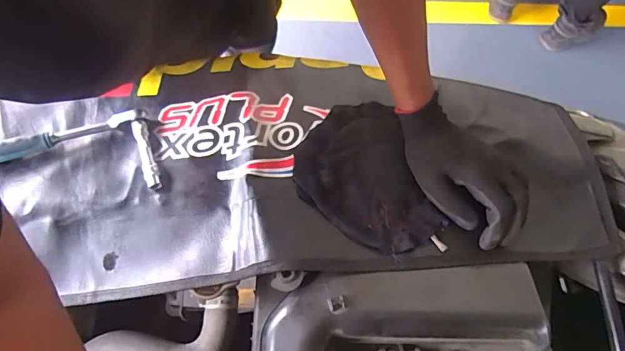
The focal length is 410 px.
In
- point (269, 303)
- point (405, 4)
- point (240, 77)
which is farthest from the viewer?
point (240, 77)

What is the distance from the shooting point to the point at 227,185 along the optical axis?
488 millimetres

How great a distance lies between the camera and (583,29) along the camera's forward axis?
5.060 ft

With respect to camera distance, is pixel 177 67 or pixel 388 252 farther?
pixel 177 67

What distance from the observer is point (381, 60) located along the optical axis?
17.70 inches

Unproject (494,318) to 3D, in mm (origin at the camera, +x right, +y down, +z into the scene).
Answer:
(178, 141, 405)

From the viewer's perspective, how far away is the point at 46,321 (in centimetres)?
33.4

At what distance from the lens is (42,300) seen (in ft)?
1.102

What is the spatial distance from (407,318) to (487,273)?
0.098 m

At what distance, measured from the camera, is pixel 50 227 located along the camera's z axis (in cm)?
45.5

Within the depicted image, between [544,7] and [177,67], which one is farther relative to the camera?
[544,7]

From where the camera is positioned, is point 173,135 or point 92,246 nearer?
point 92,246

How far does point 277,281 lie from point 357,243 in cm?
9.4

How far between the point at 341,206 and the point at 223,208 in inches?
5.36

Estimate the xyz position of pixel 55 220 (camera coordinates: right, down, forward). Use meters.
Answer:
(-0.285, 0.050, 0.458)

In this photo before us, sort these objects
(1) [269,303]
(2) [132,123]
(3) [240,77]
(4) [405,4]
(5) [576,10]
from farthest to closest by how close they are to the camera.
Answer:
1. (5) [576,10]
2. (3) [240,77]
3. (2) [132,123]
4. (1) [269,303]
5. (4) [405,4]

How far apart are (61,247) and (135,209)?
8.6 centimetres

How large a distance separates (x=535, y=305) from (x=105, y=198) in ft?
1.542

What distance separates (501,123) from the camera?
20.53 inches

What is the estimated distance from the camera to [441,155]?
45.3cm

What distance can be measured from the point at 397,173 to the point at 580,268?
24.4 centimetres

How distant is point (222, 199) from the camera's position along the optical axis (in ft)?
1.582

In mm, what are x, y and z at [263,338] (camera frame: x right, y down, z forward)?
(-49, 164, 415)
